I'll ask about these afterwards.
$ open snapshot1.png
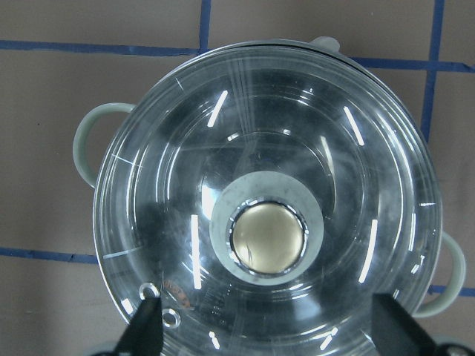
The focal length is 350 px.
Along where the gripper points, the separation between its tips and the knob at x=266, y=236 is 3 cm.
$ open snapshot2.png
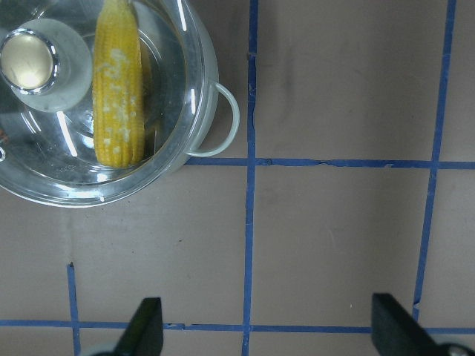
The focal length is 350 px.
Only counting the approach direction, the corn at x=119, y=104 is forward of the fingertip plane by 20 cm.
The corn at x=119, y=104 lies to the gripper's left.
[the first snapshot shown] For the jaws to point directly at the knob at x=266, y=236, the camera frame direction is up.
